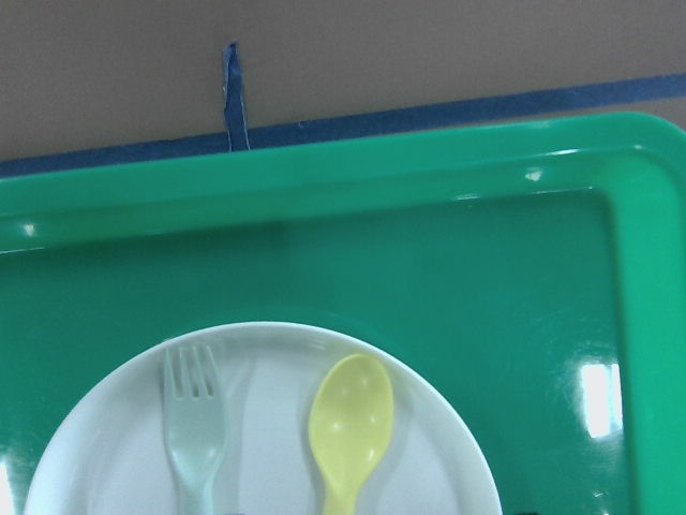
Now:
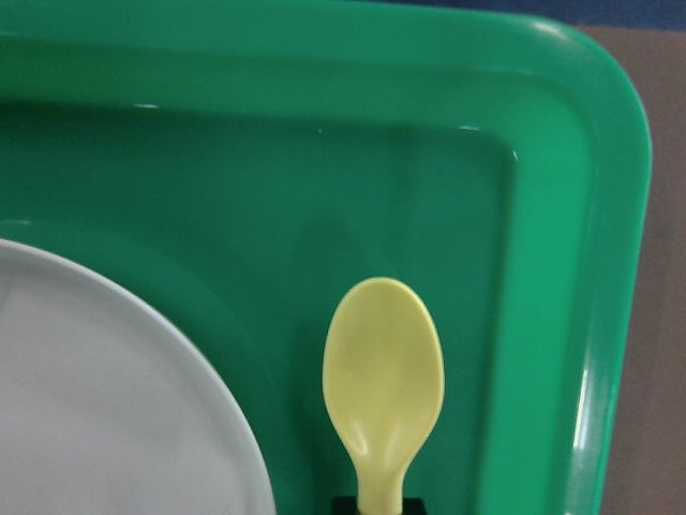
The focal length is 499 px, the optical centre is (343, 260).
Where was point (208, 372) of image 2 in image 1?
[433, 395]
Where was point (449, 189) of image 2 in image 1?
[569, 232]
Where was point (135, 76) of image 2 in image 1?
[351, 194]
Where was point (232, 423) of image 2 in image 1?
[450, 431]
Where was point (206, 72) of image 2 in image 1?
[402, 183]
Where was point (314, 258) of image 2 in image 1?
[480, 299]
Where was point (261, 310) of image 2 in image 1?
[447, 345]
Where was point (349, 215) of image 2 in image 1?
[501, 263]
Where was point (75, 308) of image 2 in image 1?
[316, 366]
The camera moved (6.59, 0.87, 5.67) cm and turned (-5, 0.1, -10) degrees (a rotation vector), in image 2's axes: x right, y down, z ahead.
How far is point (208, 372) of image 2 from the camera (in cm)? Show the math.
Match in image 1: (433, 395)
Lens distortion: small
With the camera's turn undone = (433, 395) rotated by (5, -0.1, 10) degrees = (410, 363)
Shift in x = 410 - 208 = 202 px
Pixels from centre = 410 - 343 = 67 px
Depth = (focal length * move right - pixels from centre * move ahead) / shift = (499 * 6.59 - 67 * 5.67) / 202 = (3288.41 - 379.89) / 202 = 2908.52 / 202 = 14.4 cm
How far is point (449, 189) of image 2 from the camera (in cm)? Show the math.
Match in image 1: (569, 232)
Lens distortion: small
With the camera's turn undone = (569, 232) rotated by (5, -0.1, 10) degrees = (574, 228)
Shift in x = 574 - 449 = 125 px
Pixels from centre = 574 - 343 = 231 px
Depth = (focal length * move right - pixels from centre * move ahead) / shift = (499 * 6.59 - 231 * 5.67) / 125 = (3288.41 - 1309.77) / 125 = 1978.64 / 125 = 15.8 cm
